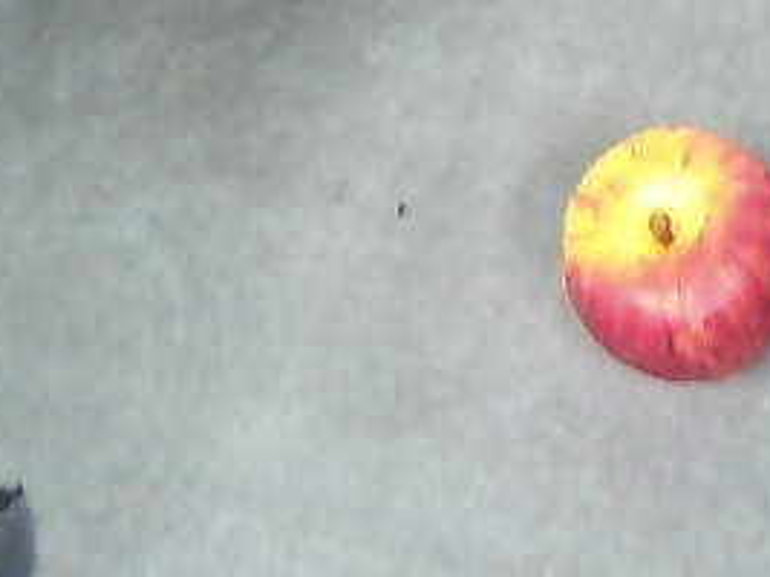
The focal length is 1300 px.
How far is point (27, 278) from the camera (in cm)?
47.4
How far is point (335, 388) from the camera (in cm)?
43.2
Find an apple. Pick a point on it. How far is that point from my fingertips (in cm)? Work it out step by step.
Where the fingertips would meet: at (509, 524), depth: about 13.4 cm
Apple: at (682, 240), depth: about 36.7 cm
Forward = object depth - fingertip depth = 36.7 - 13.4 = 23.3 cm
Right of the fingertips: about 4.9 cm
Down from the fingertips: about -3.5 cm
Straight-line distance = sqrt(forward^2 + right^2 + down^2) = sqrt(23.3^2 + 4.9^2 + (-3.5)^2) = 24.1 cm
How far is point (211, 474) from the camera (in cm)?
42.6
